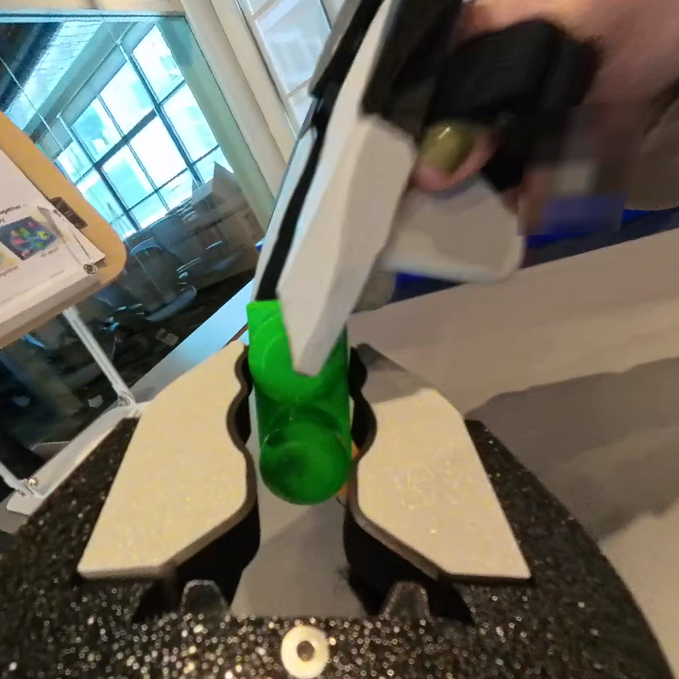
Measured from the camera, the farther of the green mega block located at x=301, y=445 and the spot at pixel x=245, y=589 is the spot at pixel x=245, y=589.
The nearer to the camera, of the spot at pixel x=356, y=313 and the spot at pixel x=640, y=241, is the spot at pixel x=640, y=241.
Seen from the camera, the spot at pixel x=646, y=649 lies at a depth of 5.5 cm.
